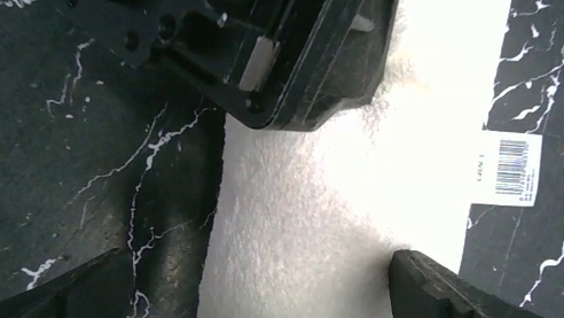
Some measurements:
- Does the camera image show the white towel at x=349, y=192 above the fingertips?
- Yes.
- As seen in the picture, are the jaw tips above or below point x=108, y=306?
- The jaw tips appear above point x=108, y=306 in the picture.
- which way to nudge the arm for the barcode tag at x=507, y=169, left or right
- Relative to the end effector, the barcode tag at x=507, y=169 falls on the right.
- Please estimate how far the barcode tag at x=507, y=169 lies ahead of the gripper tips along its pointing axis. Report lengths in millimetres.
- In the gripper's forward direction, the gap from the tips to the barcode tag at x=507, y=169 measures 57 mm.
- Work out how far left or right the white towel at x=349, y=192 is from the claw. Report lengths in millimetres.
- The lateral shift required before the jaws line up with the white towel at x=349, y=192 is 27 mm right.
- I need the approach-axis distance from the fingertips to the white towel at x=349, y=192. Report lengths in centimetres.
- The gripper's remaining advance to be level with the white towel at x=349, y=192 is 1.7 cm.
